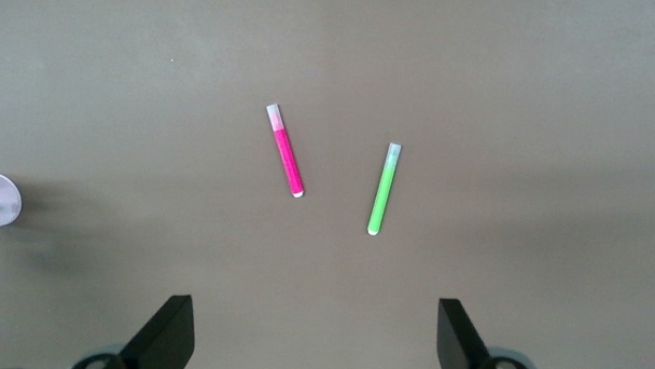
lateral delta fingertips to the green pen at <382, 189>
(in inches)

2.5 in to the right

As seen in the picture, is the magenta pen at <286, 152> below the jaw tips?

No

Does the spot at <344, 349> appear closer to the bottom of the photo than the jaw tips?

Yes

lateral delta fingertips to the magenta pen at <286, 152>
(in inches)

2.7 in to the left

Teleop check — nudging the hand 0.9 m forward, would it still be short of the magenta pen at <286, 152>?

No

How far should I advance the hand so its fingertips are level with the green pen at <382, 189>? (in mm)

Approximately 409 mm

